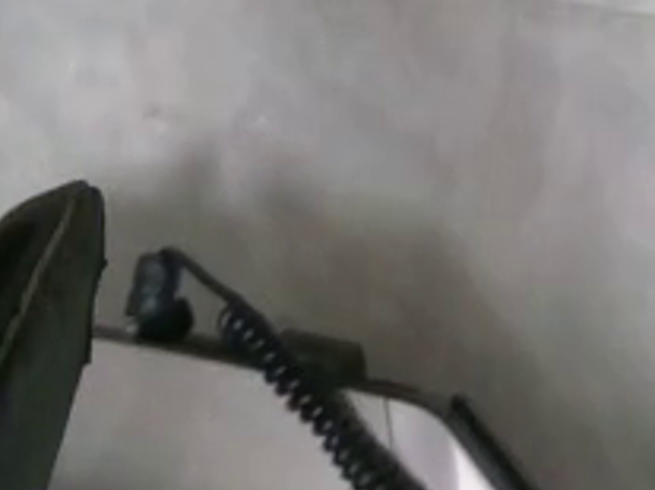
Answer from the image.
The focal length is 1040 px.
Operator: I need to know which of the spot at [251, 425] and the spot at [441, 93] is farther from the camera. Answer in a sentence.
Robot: Of the spot at [251, 425] and the spot at [441, 93], the more distant from the viewpoint is the spot at [441, 93].
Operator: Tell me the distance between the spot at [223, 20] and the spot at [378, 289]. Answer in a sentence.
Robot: The straight-line distance between the spot at [223, 20] and the spot at [378, 289] is 24.4 centimeters.
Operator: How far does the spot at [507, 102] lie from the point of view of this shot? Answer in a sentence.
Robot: The camera sees the spot at [507, 102] at a depth of 76.0 centimeters.
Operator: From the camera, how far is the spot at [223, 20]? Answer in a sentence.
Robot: In camera coordinates, the spot at [223, 20] has a depth of 82.7 centimeters.
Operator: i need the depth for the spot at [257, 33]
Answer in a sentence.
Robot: From the viewpoint of this photo, the spot at [257, 33] is 81.9 centimeters away.
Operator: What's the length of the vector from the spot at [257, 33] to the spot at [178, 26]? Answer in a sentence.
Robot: The spot at [257, 33] and the spot at [178, 26] are 6.6 centimeters apart.
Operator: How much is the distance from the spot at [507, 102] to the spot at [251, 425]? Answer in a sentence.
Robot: The distance from the spot at [507, 102] to the spot at [251, 425] is 34.0 centimeters.
